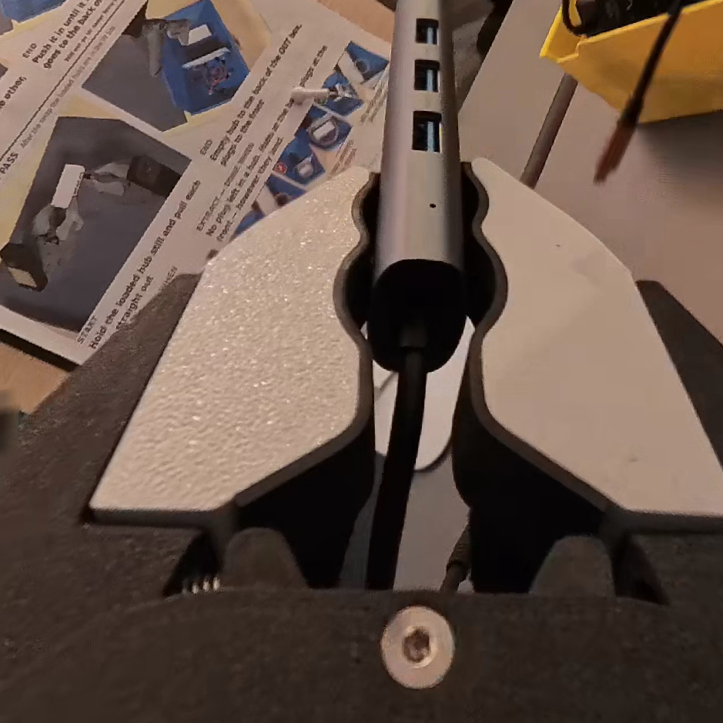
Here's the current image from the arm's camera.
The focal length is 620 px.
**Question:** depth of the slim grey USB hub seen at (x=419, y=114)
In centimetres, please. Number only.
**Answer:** 11

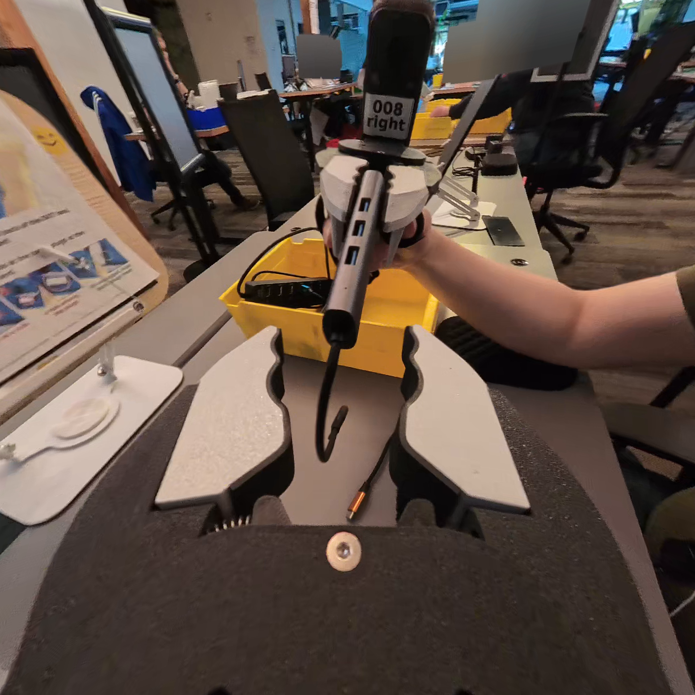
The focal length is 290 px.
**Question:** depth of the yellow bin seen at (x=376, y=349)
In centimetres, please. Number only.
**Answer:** 38

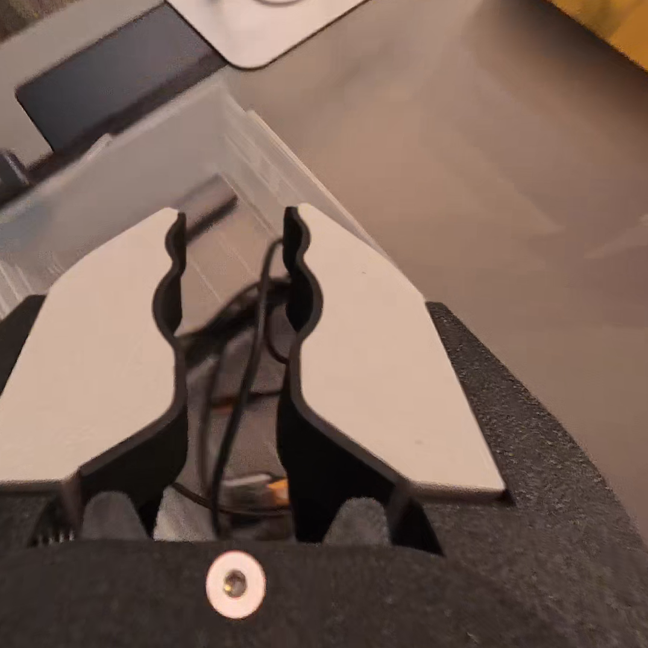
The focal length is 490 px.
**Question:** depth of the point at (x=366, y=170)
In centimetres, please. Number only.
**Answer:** 43

